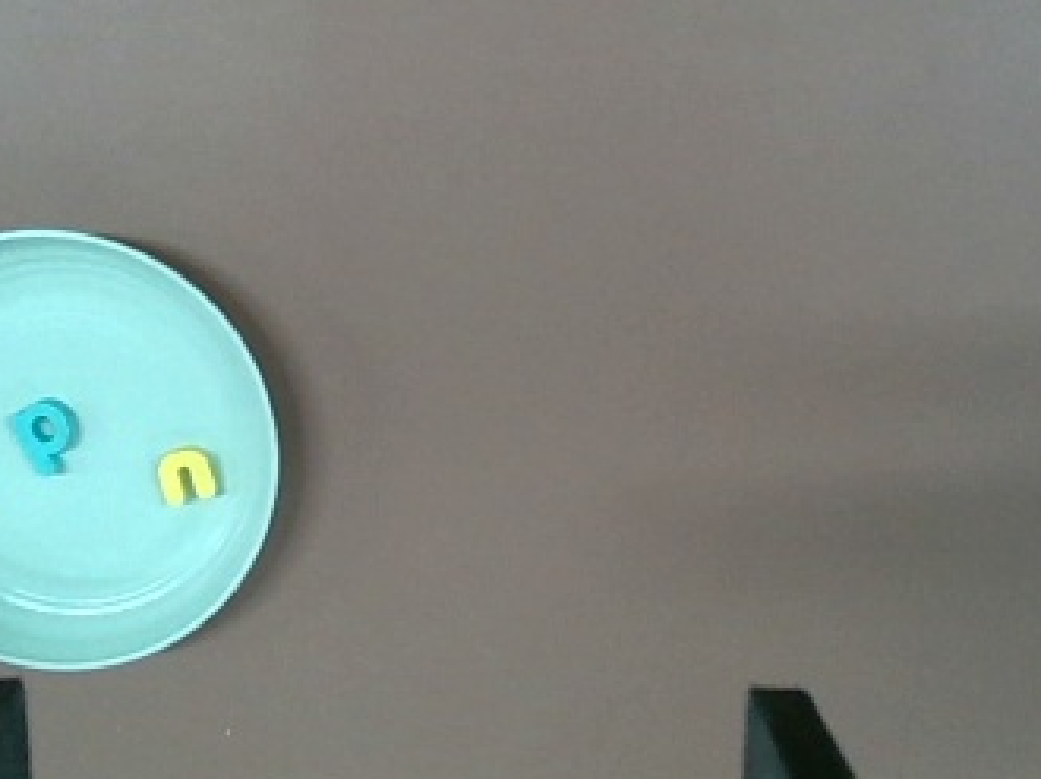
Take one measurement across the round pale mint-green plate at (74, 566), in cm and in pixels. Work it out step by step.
Actual span ~ 19.9 cm
Opposite edges: (52, 231), (52, 667)
Apparent span = 667 - 231 = 436 px
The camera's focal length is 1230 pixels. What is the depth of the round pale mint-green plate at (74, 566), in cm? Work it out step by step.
Depth = focal length * actual span / apparent span = 1230 * 19.9 / 436 = 56.1 cm
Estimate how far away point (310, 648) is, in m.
0.567
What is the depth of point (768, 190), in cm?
53.5
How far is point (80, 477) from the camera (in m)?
0.555
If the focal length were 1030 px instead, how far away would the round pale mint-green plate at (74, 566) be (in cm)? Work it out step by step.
Depth = focal length * actual span / apparent span = 1030 * 19.9 / 436 = 47.0 cm
